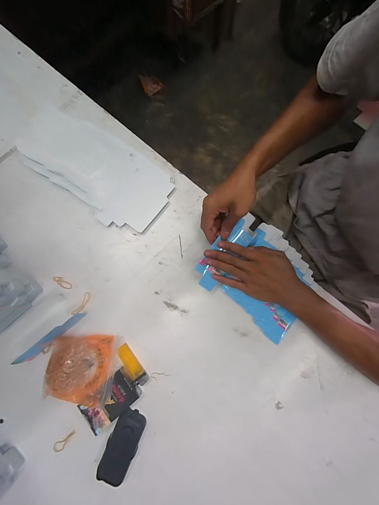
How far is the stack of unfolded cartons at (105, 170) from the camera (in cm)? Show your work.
Opposite edges: (32, 119), (157, 215)
Actual size ≈ 36.0 cm
Size in the image = √((157 - 32)² + (215 - 119)²) = 158 px
Focal length ≈ 190 px
Distance from the camera = focal length · actual size / size in the image = 190 · 36.0 / 158 = 43.3 cm
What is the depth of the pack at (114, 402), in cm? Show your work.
Opposite edges: (89, 426), (136, 383)
Actual size ≈ 11.6 cm
Size in the image = √((136 - 89)² + (426 - 383)²) = 64 px
Distance from the camera = focal length · actual size / size in the image = 190 · 11.6 / 64 = 34.4 cm
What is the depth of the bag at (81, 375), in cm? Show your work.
Opposite edges: (45, 370), (114, 370)
Actual size ≈ 12.7 cm
Size in the image = 114 - 45 = 69 px
Distance from the camera = focal length · actual size / size in the image = 190 · 12.7 / 69 = 35.0 cm
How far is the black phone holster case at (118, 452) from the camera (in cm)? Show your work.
Opposite edges: (137, 409), (106, 483)
Actual size ≈ 14.1 cm
Size in the image = √((137 - 106)² + (483 - 409)²) = 80 px
Distance from the camera = focal length · actual size / size in the image = 190 · 14.1 / 80 = 33.5 cm
